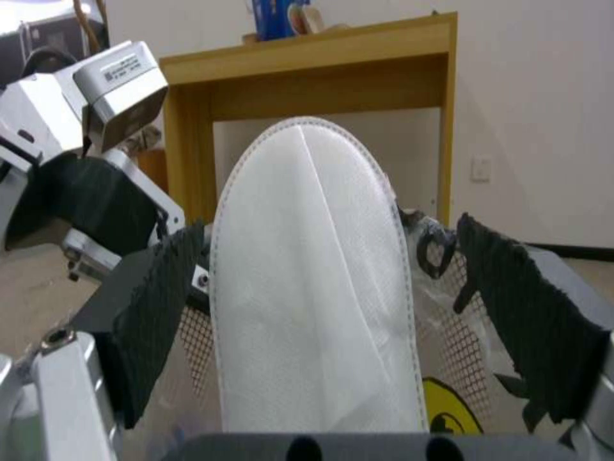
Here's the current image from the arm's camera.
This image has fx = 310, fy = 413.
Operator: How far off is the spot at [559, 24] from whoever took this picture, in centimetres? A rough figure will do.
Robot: 134 centimetres
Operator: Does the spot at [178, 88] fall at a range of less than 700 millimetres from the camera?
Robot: no
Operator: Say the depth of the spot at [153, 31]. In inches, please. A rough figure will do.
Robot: 71 inches
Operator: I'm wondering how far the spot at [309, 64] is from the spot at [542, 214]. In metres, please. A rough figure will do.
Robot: 1.20 metres
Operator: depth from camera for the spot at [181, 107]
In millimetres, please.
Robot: 1428 millimetres
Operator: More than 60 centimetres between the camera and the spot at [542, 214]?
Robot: yes
